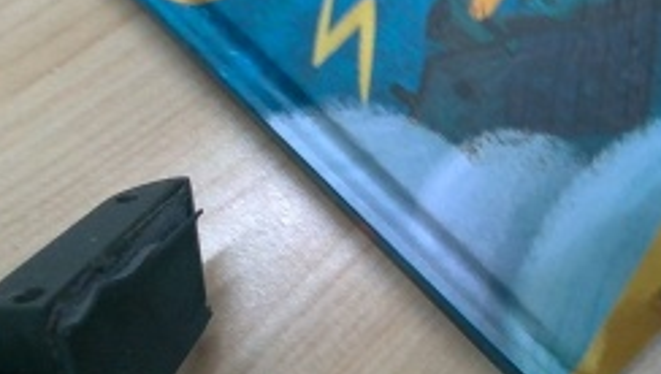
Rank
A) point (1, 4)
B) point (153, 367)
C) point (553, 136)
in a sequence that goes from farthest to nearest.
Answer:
point (1, 4) → point (553, 136) → point (153, 367)

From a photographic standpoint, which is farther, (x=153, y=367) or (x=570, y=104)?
(x=570, y=104)

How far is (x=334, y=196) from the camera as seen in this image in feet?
0.378

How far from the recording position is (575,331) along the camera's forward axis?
10.1 cm

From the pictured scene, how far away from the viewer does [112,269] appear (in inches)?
2.86

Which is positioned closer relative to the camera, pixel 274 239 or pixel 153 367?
pixel 153 367

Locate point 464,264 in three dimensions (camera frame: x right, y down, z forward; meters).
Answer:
(0.023, 0.013, 0.099)

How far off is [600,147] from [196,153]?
3.04 inches

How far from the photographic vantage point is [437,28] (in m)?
0.111

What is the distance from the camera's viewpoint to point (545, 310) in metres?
0.101

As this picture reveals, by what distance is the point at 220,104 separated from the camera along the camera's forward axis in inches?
4.94

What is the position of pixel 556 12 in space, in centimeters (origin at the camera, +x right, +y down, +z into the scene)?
(4.5, -3.5, 11.3)

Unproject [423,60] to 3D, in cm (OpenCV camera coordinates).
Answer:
(1.7, -2.3, 10.8)

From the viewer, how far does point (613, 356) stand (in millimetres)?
100

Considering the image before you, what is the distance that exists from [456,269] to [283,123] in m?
0.045

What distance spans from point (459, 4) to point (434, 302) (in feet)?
0.188

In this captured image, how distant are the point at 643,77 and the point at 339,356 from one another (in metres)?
0.078

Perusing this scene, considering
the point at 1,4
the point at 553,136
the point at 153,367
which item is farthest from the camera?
the point at 1,4

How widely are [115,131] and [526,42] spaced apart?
0.268 ft

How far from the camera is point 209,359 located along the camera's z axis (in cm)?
10.4

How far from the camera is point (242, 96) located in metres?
0.122

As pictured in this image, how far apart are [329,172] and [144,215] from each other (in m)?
0.042
